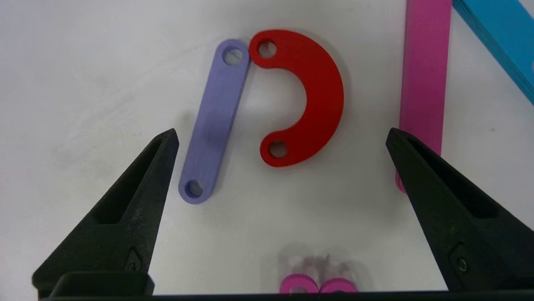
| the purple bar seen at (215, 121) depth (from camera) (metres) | 0.139 |
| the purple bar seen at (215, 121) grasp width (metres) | 0.019 |
